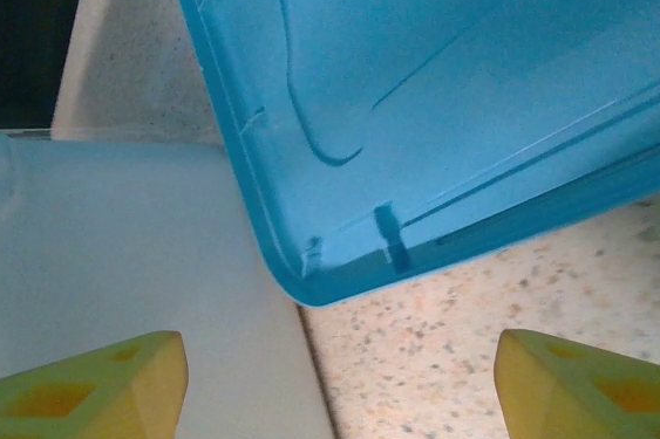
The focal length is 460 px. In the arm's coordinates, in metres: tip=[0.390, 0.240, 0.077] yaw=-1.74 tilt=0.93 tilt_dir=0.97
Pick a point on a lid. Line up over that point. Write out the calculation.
Lid: pixel (447, 80)
Going straight down, the gripper lands at: (511, 285)
Gap right in the image: about -0.018 m
Gap up in the image: about 0.060 m
Image right, in the arm's axes = (cos(yaw), sin(yaw)) = (cos(-1.74), sin(-1.74)) = (-0.168, -0.986)
Image up, in the arm's axes = (-sin(yaw), cos(yaw)) = (0.986, -0.168)
Move = gap right * image right + gap up * image up = -0.018 * (-0.168, -0.986) + 0.060 * (0.986, -0.168) = (0.062, 0.008) m
New position = tip + move = (0.390, 0.240) + (0.062, 0.008) = (0.452, 0.248) m
Length of the move = sqrt(0.062^2 + 0.008^2) = 0.063 m
Lined up already (within 0.02 m)? 0.063 >= 0.02, so no
